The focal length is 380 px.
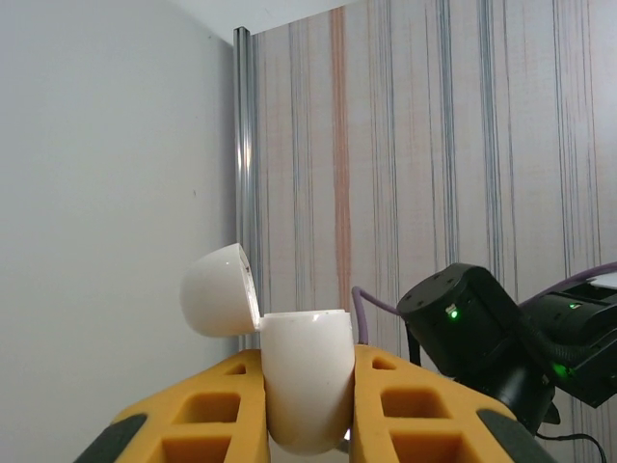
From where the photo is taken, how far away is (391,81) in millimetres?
780

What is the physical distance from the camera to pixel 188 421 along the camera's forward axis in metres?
0.072

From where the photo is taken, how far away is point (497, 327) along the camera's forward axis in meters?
0.264

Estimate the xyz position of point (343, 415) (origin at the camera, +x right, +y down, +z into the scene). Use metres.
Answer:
(0.008, 0.038, 0.076)

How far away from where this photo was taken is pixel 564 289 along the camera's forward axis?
31.9 centimetres

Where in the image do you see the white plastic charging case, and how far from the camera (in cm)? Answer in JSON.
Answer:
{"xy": [304, 371], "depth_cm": 7.3}

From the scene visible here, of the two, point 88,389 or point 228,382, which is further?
point 88,389

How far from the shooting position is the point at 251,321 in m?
0.089

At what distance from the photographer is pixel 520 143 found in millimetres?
665

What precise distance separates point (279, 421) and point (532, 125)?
29.24 inches

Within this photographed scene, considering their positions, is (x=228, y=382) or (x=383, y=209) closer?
(x=228, y=382)

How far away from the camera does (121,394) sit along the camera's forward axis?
0.701 m

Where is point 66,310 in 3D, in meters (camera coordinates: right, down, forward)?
(-0.395, 0.134, 0.616)

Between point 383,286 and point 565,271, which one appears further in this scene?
point 383,286

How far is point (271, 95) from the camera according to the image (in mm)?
921

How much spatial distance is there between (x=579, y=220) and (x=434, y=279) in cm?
47.6

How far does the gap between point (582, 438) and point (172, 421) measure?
77.1cm

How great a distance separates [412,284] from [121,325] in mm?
565
